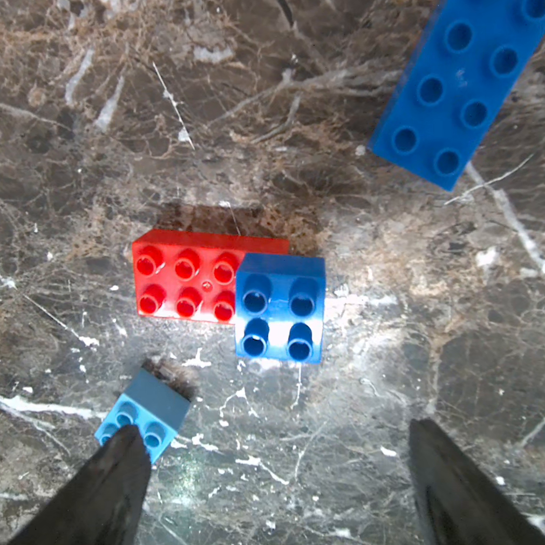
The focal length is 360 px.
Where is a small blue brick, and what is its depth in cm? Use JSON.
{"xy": [492, 15], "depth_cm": 11.4}
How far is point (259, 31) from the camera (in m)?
0.140
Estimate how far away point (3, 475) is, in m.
0.225
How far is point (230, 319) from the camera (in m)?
0.150
